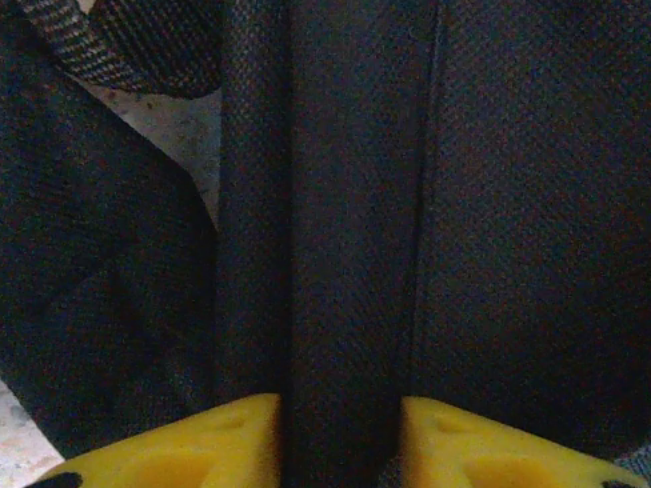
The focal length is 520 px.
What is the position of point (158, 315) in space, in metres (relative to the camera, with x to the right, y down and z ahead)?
(-0.034, 0.014, 0.105)

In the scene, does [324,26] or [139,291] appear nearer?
[324,26]

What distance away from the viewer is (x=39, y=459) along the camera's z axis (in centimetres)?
10.0

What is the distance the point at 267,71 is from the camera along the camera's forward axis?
8.1 cm

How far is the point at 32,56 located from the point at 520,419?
0.11 metres

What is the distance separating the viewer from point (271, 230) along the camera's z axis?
8.8 centimetres

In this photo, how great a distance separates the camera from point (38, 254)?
9.1cm

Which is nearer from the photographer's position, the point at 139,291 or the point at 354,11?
the point at 354,11

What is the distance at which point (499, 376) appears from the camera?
9.5 centimetres

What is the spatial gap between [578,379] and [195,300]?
0.08m

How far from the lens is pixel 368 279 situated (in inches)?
3.27

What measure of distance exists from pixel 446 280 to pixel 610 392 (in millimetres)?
41

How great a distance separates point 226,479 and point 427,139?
0.187 ft

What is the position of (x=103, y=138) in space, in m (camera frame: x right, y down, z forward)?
(-0.040, -0.019, 0.094)

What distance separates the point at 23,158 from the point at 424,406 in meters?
0.08

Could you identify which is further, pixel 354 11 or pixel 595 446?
pixel 595 446

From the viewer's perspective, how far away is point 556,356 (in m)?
0.10

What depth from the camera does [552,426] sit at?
10.0cm

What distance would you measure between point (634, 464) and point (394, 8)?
0.10 m

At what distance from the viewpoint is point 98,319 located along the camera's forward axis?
0.326ft

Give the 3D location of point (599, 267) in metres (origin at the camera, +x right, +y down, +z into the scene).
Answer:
(0.048, 0.004, 0.090)
